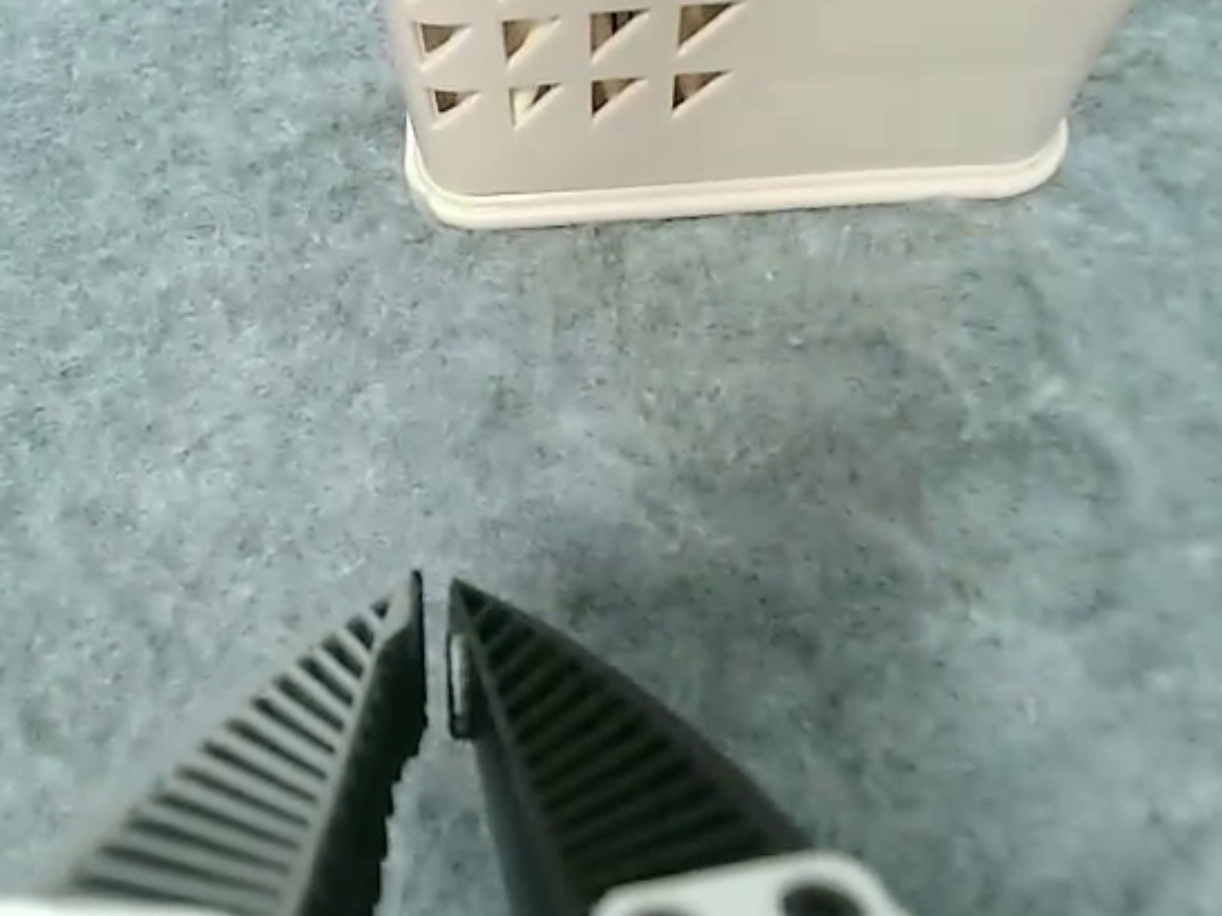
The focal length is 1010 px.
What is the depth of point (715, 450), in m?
0.19
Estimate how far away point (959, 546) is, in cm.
17.7
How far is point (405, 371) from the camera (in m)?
0.20
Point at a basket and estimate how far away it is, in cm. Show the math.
Pixel: (751, 99)
Opposite edges: (396, 63), (1091, 63)
Span in pixels = 1091 - 396 = 695 px
Actual span ≈ 12.6 cm
Distance from the camera = focal length × actual span / span in pixels = 1010 × 12.6 / 695 = 18.3 cm
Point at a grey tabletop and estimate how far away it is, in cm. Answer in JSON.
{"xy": [83, 345], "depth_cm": 21.0}
